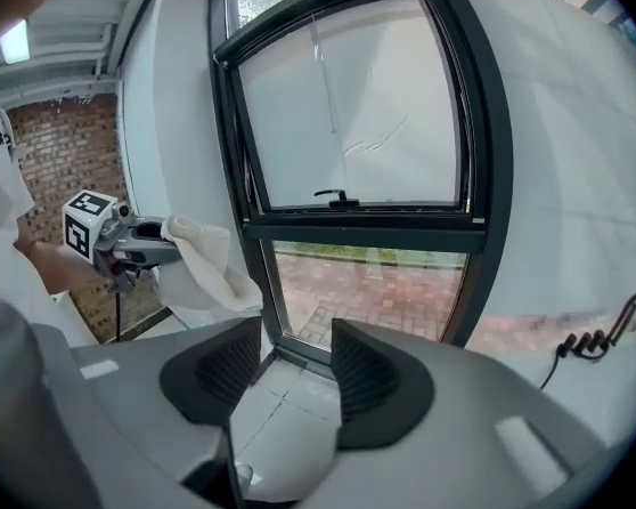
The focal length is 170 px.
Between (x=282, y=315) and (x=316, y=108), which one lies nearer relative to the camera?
(x=316, y=108)

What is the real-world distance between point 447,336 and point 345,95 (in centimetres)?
90.7

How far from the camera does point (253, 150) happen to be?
60.7cm

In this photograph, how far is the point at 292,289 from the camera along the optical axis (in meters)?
1.143

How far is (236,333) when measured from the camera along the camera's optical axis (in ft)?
0.247

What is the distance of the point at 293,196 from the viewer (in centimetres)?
67.2

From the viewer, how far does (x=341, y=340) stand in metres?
0.092

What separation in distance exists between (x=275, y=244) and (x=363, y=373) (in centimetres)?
88.5

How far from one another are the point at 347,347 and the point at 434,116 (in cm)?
59.7

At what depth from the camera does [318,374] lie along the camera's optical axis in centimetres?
92.2

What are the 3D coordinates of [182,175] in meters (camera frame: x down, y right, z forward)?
(-0.262, -0.453, 0.440)

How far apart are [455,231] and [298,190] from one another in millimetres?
542

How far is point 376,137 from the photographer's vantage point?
450mm

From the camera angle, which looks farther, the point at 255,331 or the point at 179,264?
the point at 179,264

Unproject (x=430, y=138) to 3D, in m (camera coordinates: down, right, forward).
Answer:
(-0.320, 0.333, 0.393)

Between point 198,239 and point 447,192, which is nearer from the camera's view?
point 198,239

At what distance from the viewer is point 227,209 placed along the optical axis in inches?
24.79
